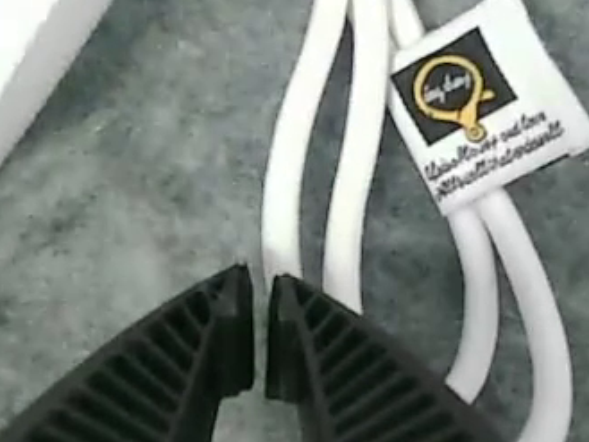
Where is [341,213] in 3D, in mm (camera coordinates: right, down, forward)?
(9, -1, 154)

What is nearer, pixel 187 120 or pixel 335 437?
pixel 335 437

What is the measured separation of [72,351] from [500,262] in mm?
91

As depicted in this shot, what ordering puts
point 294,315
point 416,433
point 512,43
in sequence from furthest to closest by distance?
point 512,43
point 294,315
point 416,433

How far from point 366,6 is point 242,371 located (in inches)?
2.83

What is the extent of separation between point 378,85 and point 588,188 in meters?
0.047

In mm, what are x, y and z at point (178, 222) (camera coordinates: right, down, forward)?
(-24, 0, 170)

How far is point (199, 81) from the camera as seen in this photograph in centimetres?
16.8

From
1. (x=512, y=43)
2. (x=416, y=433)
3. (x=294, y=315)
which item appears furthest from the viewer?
(x=512, y=43)

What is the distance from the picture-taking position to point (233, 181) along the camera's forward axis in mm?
169

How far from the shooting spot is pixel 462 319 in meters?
0.167

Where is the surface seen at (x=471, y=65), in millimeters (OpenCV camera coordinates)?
(34, -30, 150)

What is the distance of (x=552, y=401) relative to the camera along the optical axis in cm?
15.2

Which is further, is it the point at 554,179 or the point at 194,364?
the point at 554,179

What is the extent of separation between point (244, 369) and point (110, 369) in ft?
0.090

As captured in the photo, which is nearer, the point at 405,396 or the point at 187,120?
the point at 405,396

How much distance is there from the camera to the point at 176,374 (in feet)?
0.357

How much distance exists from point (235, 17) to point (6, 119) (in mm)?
49

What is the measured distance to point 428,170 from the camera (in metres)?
0.155

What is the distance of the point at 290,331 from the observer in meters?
0.122

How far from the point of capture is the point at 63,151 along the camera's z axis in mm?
172

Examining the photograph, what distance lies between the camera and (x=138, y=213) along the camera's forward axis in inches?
6.73

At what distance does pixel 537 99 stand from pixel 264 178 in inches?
2.25
